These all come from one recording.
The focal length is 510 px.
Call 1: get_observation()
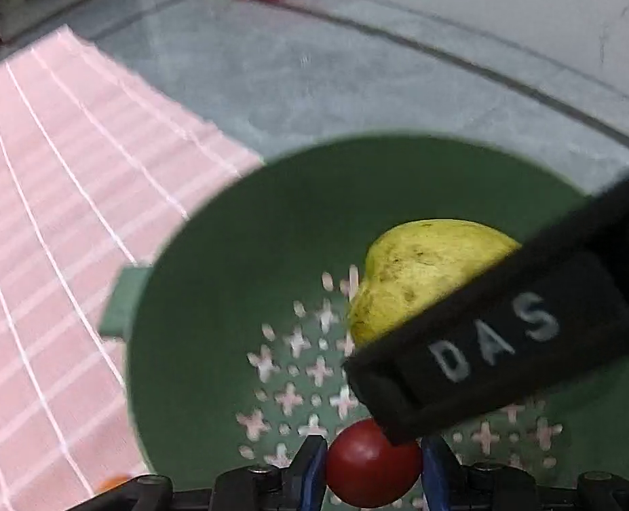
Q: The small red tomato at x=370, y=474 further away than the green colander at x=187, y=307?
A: No.
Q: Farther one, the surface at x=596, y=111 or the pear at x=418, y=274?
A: The surface at x=596, y=111.
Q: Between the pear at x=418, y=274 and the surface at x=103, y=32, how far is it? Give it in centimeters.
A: 224.0 cm.
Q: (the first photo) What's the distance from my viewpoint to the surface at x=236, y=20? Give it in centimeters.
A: 167.2 cm.
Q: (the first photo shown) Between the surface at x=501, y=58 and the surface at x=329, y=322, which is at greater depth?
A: The surface at x=501, y=58.
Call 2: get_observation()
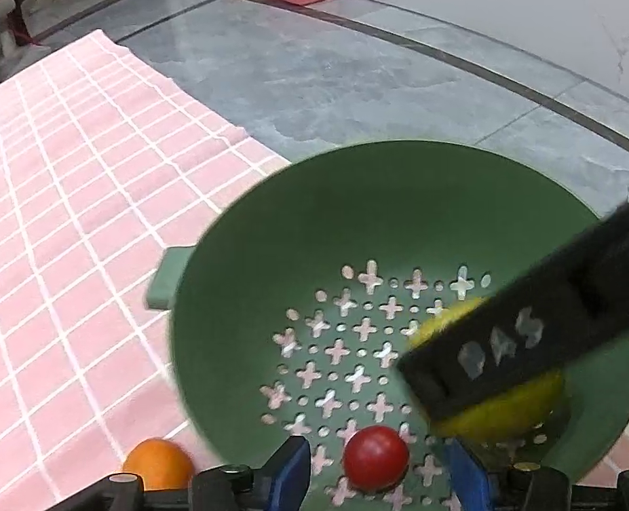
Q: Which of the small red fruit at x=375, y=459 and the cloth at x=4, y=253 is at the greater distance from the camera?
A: The cloth.
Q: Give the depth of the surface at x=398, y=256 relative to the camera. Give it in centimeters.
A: 28.5 cm.
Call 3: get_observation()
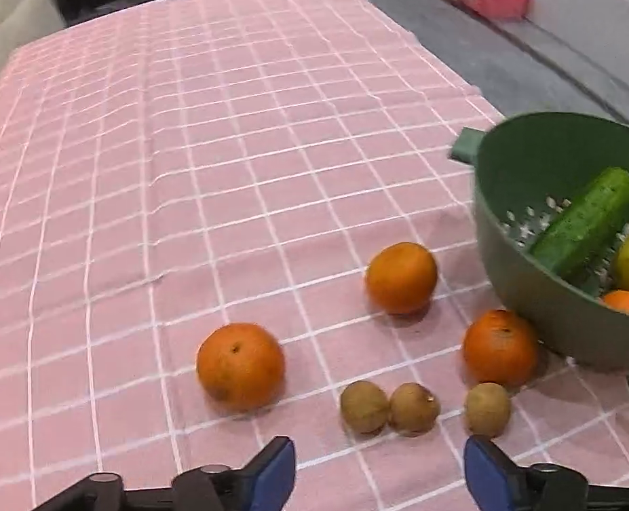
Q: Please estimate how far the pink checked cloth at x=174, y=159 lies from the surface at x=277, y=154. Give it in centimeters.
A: 9.3 cm.
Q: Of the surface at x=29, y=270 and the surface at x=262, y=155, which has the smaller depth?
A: The surface at x=29, y=270.
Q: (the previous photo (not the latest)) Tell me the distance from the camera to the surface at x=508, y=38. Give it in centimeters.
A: 138.8 cm.
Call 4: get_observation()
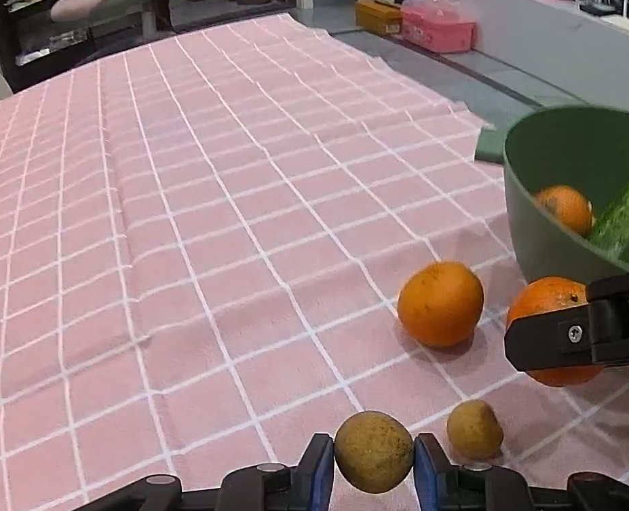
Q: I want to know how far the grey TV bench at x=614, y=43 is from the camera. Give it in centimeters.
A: 132.8 cm.
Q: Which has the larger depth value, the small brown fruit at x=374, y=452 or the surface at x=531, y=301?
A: The surface at x=531, y=301.
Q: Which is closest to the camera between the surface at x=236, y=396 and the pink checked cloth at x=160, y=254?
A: The surface at x=236, y=396.
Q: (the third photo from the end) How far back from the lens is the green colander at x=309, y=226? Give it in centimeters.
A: 26.7 cm.
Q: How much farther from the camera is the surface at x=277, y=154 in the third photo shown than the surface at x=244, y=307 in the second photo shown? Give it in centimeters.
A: 18.1 cm.
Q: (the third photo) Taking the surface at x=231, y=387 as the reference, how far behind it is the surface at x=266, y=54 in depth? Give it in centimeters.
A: 34.9 cm.
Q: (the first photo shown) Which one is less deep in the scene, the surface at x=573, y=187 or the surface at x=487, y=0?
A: The surface at x=573, y=187.
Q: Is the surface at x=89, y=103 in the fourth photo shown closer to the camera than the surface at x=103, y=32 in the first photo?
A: Yes.
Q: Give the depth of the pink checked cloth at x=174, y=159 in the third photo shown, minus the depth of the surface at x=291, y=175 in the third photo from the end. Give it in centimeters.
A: 18.2 cm.
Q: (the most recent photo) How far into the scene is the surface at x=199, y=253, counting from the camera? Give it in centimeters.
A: 33.2 cm.
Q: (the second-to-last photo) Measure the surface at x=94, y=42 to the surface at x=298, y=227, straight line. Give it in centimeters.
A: 58.1 cm.
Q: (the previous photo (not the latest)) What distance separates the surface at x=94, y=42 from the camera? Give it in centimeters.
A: 69.9 cm.
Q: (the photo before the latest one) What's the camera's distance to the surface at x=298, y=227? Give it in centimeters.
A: 36.3 cm.
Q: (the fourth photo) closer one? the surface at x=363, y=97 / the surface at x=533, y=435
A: The surface at x=533, y=435.
